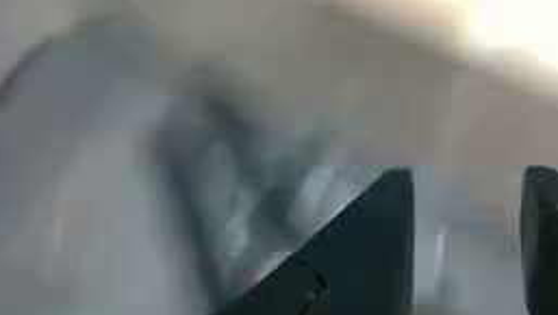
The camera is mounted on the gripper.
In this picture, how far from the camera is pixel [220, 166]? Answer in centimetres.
19.7 cm

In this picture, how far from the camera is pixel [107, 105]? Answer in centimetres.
20.5 cm

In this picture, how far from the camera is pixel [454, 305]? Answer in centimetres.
18.1 cm

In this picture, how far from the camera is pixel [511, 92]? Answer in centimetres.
19.2 cm

